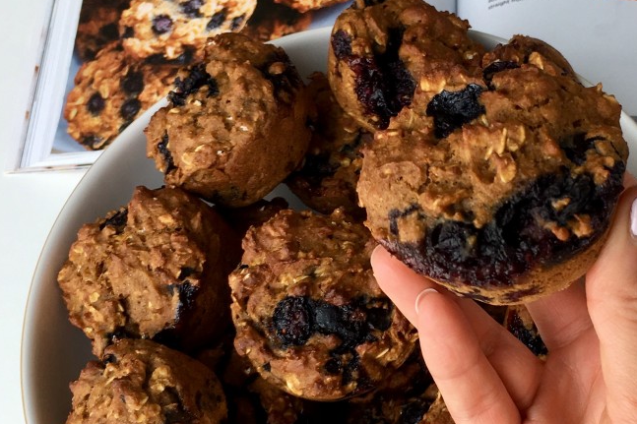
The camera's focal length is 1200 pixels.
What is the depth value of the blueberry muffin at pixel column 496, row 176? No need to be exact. 35 cm
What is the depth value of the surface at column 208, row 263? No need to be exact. 44 cm
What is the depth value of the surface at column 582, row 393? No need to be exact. 44 cm
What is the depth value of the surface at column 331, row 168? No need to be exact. 47 cm
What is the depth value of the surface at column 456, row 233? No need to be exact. 35 cm
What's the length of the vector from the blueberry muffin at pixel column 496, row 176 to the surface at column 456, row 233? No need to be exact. 2 cm
